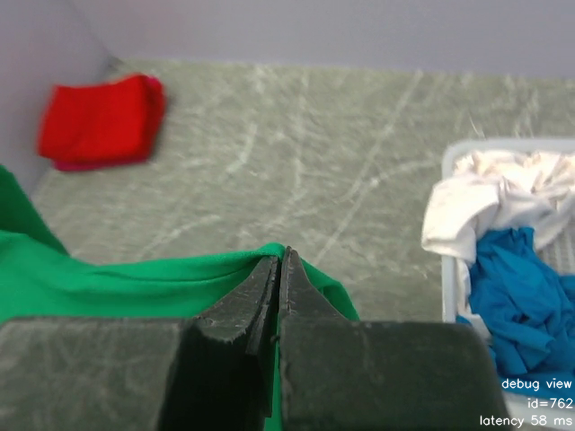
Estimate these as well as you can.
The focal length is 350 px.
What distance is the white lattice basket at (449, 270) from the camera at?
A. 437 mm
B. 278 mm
A. 437 mm
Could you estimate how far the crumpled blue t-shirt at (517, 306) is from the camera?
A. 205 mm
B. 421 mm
B. 421 mm
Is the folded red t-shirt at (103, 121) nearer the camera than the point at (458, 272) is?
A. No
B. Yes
A. No
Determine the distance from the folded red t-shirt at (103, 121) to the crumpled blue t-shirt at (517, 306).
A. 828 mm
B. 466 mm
A. 828 mm
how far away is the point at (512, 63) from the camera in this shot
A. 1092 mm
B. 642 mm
B. 642 mm
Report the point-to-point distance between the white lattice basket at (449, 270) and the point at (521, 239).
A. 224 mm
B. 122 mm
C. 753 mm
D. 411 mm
B. 122 mm
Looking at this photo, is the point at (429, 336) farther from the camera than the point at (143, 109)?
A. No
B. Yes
A. No
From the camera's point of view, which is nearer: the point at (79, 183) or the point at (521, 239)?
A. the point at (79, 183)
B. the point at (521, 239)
B. the point at (521, 239)
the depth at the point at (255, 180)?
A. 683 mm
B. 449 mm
A. 683 mm
